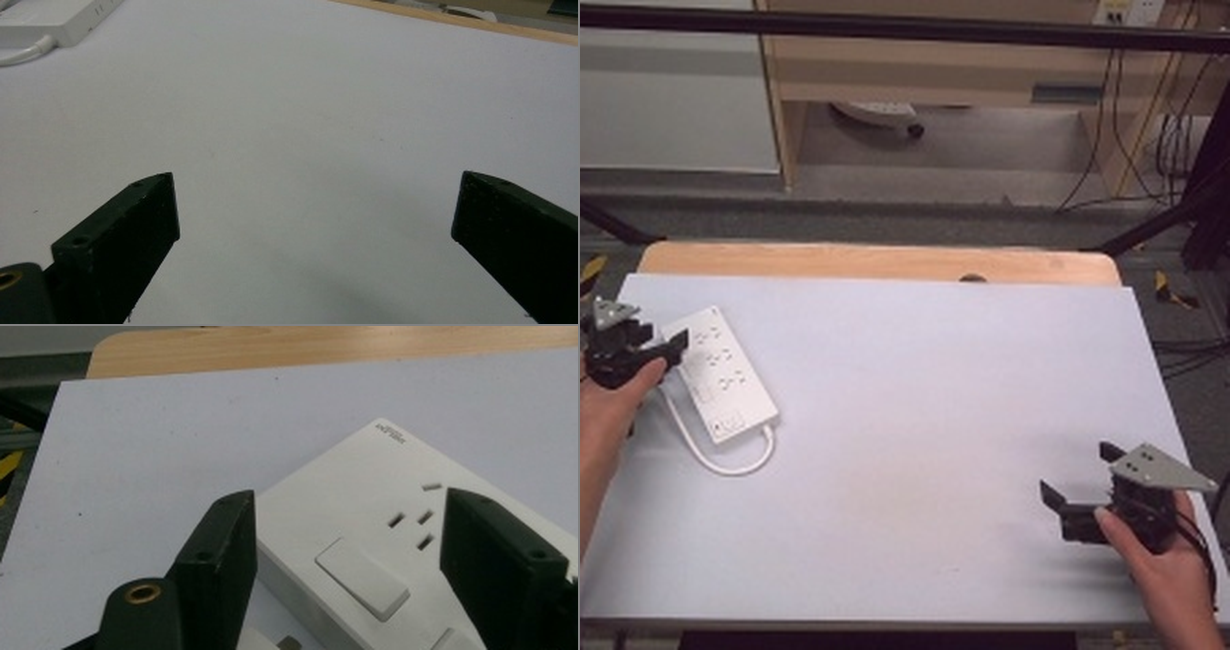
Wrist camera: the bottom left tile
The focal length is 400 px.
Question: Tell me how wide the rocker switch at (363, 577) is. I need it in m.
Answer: 0.014 metres.

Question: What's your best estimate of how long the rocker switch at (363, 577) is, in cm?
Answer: 3.0 centimetres.

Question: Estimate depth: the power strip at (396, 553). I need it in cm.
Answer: 13.5 centimetres.

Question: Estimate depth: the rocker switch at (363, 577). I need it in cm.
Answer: 12.7 centimetres.

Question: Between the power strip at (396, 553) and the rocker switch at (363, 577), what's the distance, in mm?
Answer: 16 millimetres.

